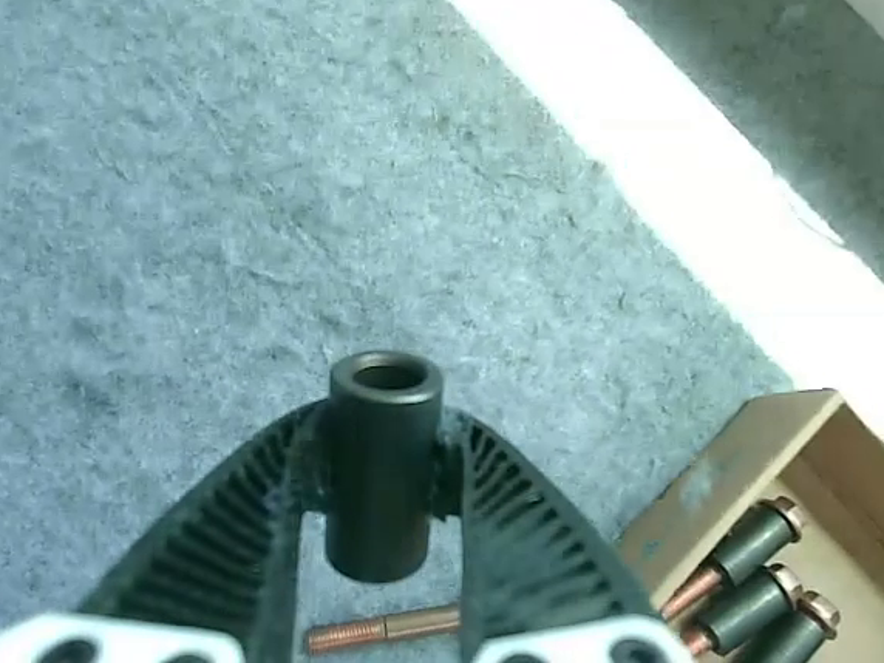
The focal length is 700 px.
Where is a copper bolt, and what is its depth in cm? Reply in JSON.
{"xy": [379, 632], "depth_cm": 26.1}
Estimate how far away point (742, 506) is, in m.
0.250
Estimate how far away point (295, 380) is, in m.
0.282
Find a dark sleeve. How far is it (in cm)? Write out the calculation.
Position in the image: (385, 492)
Endpoints: (373, 583), (383, 351)
Apparent span = √((383 - 373)² + (583 - 351)²) = 232 px
True span ≈ 3.9 cm
Depth = focal length · true span / apparent span = 700 · 3.9 / 232 = 11.8 cm
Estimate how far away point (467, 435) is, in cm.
11.6
